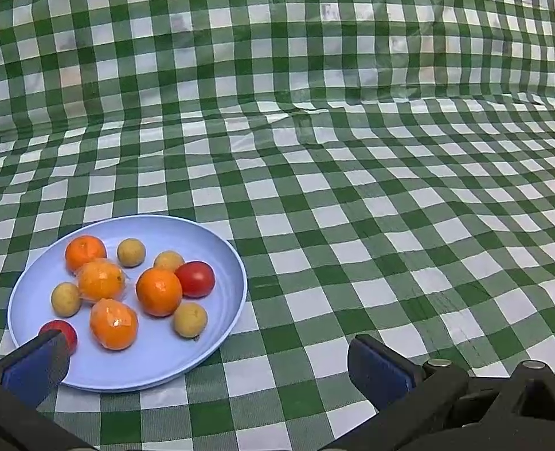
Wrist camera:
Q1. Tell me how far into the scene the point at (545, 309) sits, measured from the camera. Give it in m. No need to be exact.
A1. The point at (545, 309) is at a depth of 0.33 meters.

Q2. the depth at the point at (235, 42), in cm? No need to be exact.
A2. From where the picture was taken, the point at (235, 42) is about 63 centimeters away.

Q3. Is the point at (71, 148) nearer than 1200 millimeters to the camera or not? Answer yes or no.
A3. Yes

